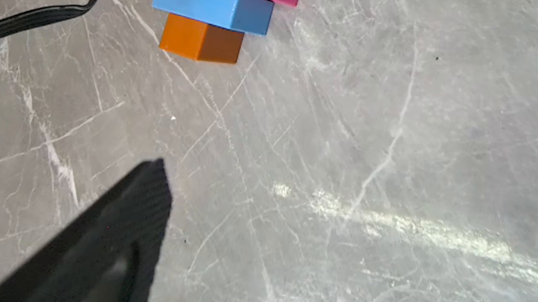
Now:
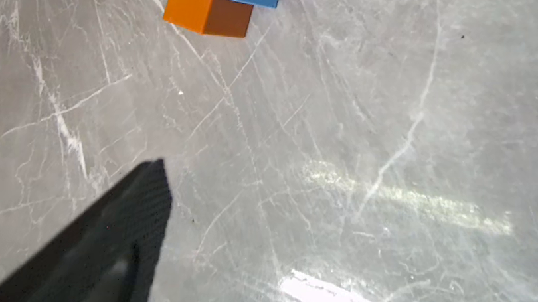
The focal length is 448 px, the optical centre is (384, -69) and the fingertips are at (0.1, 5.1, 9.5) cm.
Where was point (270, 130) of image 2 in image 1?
[260, 150]
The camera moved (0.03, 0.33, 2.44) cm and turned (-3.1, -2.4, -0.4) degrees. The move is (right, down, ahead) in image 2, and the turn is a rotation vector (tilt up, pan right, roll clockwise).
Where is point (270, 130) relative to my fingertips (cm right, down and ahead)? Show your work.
Match in image 1: (260, 150)
Lens distortion: small, but non-square pixels can throw off triangulation
Depth by eye ≈ 23.1 cm
Right of the camera ≈ -5.9 cm
Down from the camera ≈ 9.6 cm
From the fingertips = (right, down, depth) - fingertips = (-5.9, 9.6, 23.1) - (0.1, 5.1, 9.5) = (-6.0, 4.5, 13.6) cm
Would closing now pinch that exact spot? no
